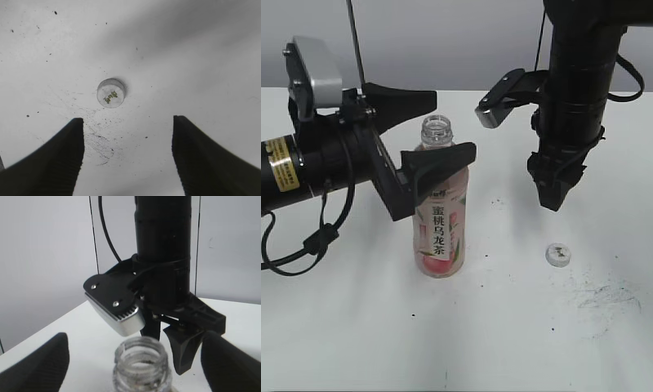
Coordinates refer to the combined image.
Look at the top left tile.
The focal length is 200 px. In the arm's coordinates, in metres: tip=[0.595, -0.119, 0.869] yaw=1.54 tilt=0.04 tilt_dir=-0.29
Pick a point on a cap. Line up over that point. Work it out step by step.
Cap: at (111, 92)
Where the gripper would land: (128, 74)
Offset right in the image ≈ -0.018 m
Offset up in the image ≈ -0.016 m
Image right, in the arm's axes = (cos(yaw), sin(yaw)) = (cos(1.54), sin(1.54)) = (0.031, 1.000)
Image up, in the arm's axes = (-sin(yaw), cos(yaw)) = (-1.000, 0.031)
Move = offset right · image right + offset up · image up = -0.018 · (0.031, 1.000) + (-0.016) · (-1.000, 0.031) = (0.015, -0.018) m
Goal = tip + move = (0.595, -0.119) + (0.015, -0.018) = (0.610, -0.137) m
Length of the move = √(0.015² + (-0.018)²) = 0.023 m
Lined up already (within 0.02 m)? 0.023 ≥ 0.02, so no
